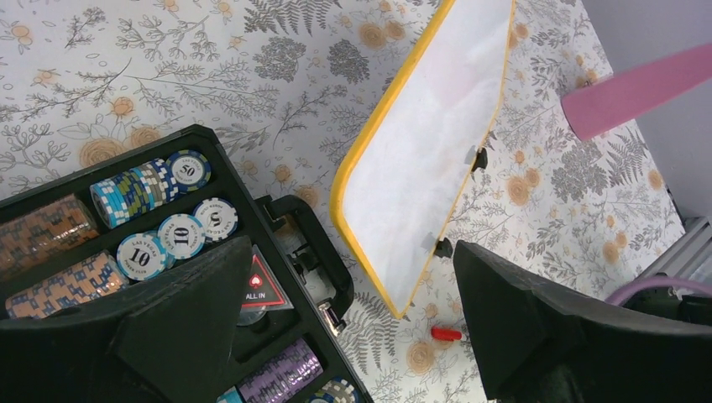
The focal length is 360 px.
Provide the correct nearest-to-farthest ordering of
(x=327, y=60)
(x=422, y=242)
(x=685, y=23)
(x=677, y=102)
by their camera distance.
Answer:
(x=422, y=242) < (x=327, y=60) < (x=685, y=23) < (x=677, y=102)

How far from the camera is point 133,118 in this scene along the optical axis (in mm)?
364

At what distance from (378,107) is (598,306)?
15.1 cm

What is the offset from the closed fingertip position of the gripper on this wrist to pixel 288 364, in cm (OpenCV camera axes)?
(-5.9, 12.3, 17.0)

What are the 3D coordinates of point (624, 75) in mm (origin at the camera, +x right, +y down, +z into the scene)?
(410, -200, 549)

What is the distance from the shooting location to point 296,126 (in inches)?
16.97

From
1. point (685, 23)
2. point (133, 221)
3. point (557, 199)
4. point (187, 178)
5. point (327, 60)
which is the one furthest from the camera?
point (685, 23)

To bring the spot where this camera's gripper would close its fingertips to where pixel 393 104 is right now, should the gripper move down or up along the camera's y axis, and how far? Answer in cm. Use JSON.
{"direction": "up", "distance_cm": 7.7}

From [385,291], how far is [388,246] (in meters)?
0.055

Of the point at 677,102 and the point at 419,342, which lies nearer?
the point at 419,342

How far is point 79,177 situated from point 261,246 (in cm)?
15.9

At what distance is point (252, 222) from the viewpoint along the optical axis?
341 mm

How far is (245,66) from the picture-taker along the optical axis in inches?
16.52

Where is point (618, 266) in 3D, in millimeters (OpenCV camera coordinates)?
(448, 105, 613)

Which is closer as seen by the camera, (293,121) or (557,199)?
(293,121)

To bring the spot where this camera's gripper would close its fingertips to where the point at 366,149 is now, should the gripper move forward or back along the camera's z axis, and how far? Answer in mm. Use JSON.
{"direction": "forward", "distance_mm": 46}

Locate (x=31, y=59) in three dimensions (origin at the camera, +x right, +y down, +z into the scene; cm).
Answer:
(-31.0, -13.9, 34.0)

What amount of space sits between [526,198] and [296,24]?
415mm

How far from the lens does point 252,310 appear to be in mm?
329

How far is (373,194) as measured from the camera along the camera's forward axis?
22.5 centimetres

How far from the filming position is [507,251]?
0.523 m

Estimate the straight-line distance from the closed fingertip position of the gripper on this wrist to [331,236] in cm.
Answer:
27.7

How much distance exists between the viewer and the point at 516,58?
0.604 metres

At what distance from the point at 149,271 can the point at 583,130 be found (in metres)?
0.674

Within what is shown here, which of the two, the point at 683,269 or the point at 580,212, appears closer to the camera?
the point at 580,212

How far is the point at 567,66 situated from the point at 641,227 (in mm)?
325

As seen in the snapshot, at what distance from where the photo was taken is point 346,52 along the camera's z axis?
0.476 m
